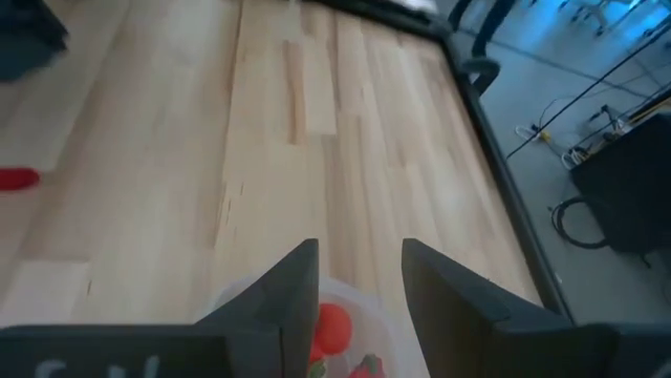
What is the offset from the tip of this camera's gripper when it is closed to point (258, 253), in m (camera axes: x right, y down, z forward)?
(-0.081, 0.040, 0.210)

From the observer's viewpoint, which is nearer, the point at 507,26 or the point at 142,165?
the point at 142,165

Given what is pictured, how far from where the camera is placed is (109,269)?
0.27m

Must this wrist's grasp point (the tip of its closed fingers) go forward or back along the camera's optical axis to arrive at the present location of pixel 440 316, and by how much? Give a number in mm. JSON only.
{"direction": "back", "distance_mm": 32}

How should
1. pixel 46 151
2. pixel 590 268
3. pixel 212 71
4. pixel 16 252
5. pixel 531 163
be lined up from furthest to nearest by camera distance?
pixel 531 163, pixel 590 268, pixel 212 71, pixel 46 151, pixel 16 252

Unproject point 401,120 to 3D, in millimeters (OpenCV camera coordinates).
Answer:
(102, -106, 509)

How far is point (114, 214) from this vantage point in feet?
0.95

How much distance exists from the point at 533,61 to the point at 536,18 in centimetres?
114.0

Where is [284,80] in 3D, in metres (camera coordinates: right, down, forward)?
(-0.066, -0.151, 0.462)

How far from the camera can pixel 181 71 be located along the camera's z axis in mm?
405

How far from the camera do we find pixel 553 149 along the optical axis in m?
2.38

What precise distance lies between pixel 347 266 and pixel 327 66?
31.6 cm

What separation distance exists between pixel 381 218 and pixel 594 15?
5684 mm

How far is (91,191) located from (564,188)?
2.54 m

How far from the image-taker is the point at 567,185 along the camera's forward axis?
2.20m

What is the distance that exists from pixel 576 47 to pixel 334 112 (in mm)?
4539

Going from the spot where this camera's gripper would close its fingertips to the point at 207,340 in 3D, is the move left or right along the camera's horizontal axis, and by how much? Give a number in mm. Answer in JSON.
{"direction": "left", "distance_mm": 23}

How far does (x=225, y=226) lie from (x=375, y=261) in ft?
0.52

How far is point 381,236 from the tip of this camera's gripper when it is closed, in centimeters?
27.7

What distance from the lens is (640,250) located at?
1952mm

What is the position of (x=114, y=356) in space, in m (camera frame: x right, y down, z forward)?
(-0.023, 0.017, 0.035)

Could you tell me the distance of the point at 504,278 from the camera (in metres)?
0.41

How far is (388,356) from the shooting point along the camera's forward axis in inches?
10.89

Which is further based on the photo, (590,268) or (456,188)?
(590,268)

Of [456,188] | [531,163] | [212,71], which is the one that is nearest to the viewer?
[212,71]

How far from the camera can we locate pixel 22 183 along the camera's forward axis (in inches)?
10.86

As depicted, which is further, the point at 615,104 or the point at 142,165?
the point at 615,104
